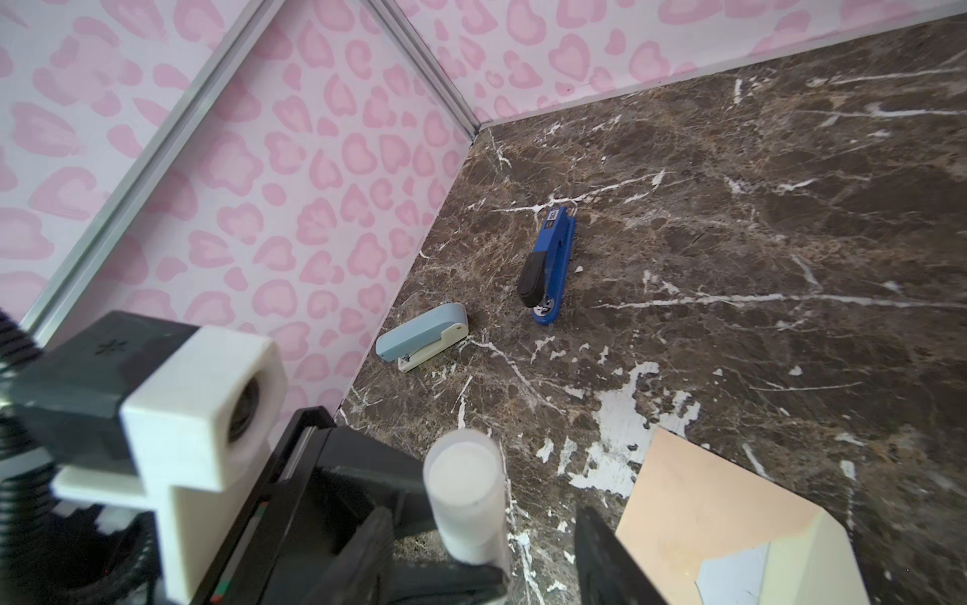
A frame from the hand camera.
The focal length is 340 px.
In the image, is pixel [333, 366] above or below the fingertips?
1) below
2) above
2
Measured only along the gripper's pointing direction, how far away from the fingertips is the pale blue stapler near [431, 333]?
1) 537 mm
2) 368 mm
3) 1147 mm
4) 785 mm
2
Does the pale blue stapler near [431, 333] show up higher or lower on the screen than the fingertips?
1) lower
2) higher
2
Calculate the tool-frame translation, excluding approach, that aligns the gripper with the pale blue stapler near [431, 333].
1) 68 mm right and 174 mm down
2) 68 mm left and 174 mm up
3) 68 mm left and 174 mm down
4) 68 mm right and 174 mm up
3
